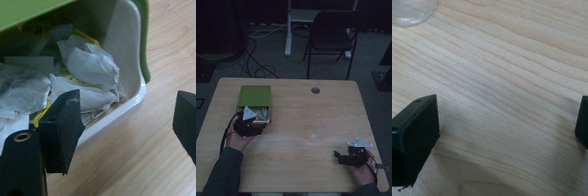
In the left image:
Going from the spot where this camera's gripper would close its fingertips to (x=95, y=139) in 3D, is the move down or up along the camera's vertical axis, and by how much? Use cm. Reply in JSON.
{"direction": "down", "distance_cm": 2.3}

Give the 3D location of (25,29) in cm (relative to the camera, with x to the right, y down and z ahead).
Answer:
(-7.3, -6.9, 18.4)

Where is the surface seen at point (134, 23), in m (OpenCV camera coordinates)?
(0.022, -0.046, 0.107)

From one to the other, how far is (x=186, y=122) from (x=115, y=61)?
0.271 ft

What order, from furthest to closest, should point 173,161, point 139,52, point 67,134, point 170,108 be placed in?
1. point 170,108
2. point 173,161
3. point 139,52
4. point 67,134

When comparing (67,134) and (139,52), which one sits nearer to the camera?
(67,134)

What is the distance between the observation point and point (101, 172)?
0.17 meters

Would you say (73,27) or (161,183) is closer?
(161,183)

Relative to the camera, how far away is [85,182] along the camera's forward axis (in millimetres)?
164

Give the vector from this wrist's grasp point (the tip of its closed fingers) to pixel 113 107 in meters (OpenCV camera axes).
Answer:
(-0.005, 0.001, 0.046)

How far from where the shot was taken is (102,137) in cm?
18.5

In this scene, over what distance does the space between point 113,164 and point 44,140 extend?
113 mm

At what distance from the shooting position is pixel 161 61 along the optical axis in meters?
0.23

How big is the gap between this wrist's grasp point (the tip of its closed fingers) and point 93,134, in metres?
0.03

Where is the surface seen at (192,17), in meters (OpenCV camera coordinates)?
(0.155, -0.132, 0.278)

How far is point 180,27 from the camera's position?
26.7cm

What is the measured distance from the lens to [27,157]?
6.1 centimetres

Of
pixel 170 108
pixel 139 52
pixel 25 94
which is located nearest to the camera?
pixel 139 52

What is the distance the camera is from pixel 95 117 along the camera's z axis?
0.16 metres

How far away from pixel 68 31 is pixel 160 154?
0.15 m

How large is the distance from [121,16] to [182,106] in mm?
69

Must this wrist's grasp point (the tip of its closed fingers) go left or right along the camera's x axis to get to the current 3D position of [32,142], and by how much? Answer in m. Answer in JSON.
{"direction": "left", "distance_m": 0.043}

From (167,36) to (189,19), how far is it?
0.195 feet

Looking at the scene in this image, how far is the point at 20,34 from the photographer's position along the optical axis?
0.17 metres

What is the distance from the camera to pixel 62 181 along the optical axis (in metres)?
0.17

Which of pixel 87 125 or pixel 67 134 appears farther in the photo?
pixel 87 125

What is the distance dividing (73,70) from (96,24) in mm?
42
